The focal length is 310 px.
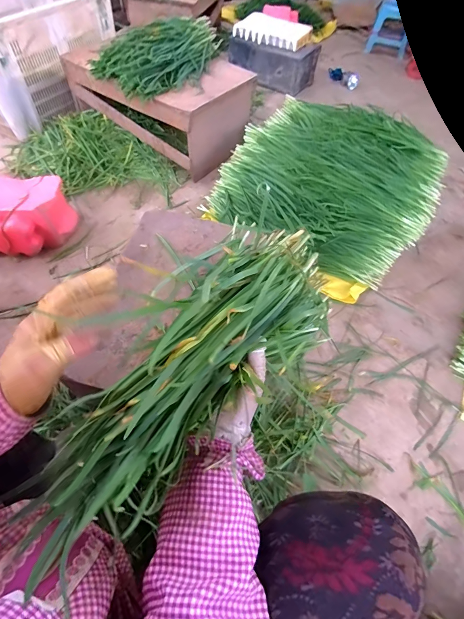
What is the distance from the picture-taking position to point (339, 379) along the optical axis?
77.9cm

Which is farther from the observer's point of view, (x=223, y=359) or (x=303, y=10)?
(x=303, y=10)

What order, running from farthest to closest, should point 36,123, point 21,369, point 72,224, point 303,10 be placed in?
1. point 303,10
2. point 36,123
3. point 72,224
4. point 21,369

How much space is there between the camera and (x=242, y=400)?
35.1cm

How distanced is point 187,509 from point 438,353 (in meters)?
0.80

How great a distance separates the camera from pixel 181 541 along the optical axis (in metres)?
0.29

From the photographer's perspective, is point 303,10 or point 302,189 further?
point 303,10

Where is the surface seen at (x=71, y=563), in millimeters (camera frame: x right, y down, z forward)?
(-152, 241, 295)

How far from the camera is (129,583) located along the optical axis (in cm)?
35.2

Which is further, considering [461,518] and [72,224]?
[72,224]

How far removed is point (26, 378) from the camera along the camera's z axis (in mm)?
266

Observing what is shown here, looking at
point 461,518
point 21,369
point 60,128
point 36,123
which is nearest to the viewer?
point 21,369

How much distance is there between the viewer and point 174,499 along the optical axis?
0.33 metres

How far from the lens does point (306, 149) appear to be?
3.186ft

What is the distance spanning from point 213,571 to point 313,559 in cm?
9.6

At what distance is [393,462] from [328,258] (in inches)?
21.40

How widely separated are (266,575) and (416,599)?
0.13 metres

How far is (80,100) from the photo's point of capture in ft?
3.87

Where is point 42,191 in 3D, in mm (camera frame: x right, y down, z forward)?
(-515, -319, 845)

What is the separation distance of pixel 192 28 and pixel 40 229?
2.834 ft

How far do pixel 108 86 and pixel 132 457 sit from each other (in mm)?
1185

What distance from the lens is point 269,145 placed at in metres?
1.02

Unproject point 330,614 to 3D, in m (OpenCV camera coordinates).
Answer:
(0.085, 0.265, 0.271)
